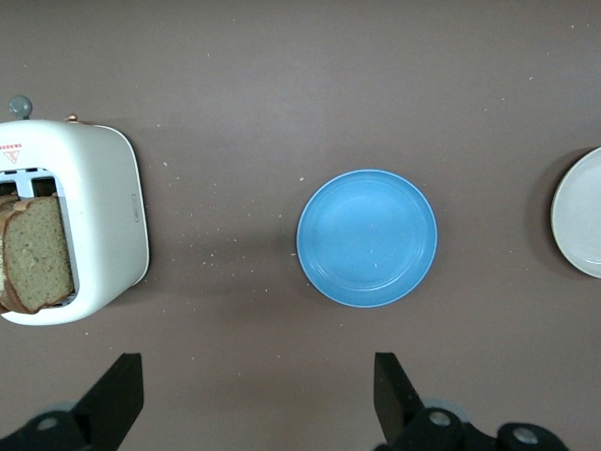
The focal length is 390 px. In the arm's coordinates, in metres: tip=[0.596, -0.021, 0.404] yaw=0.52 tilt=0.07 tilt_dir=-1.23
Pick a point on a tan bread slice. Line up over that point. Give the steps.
Tan bread slice: pixel (27, 254)
Where the gripper would land: (281, 210)
Error right in the image ≈ -0.236 m
Error up in the image ≈ -0.004 m
Image right, in the arm's axes = (cos(yaw), sin(yaw)) = (cos(0.52), sin(0.52)) = (0.868, 0.497)
Image up, in the arm's axes = (-sin(yaw), cos(yaw)) = (-0.497, 0.868)
Move = error right × image right + error up × image up = -0.236 × (0.868, 0.497) + (-0.004) × (-0.497, 0.868) = (-0.203, -0.121) m
Goal = tip + move = (0.596, -0.021) + (-0.203, -0.121) = (0.393, -0.142) m
Length of the move = √((-0.203)² + (-0.121)²) = 0.236 m
Already lined up (within 0.02 m)? 0.236 ≥ 0.02, so no
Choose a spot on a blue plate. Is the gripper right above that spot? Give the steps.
Blue plate: pixel (368, 226)
Where the gripper would land: (281, 210)
Error right in the image ≈ 0.125 m
Error up in the image ≈ -0.025 m
Image right, in the arm's axes = (cos(yaw), sin(yaw)) = (cos(0.52), sin(0.52)) = (0.868, 0.497)
Image up, in the arm's axes = (-sin(yaw), cos(yaw)) = (-0.497, 0.868)
Move = error right × image right + error up × image up = 0.125 × (0.868, 0.497) + (-0.025) × (-0.497, 0.868) = (0.121, 0.040) m
Goal = tip + move = (0.596, -0.021) + (0.121, 0.040) = (0.717, 0.019) m
Length of the move = √(0.121² + 0.040²) = 0.127 m
Lined up (within 0.02 m)? 0.127 ≥ 0.02, so no
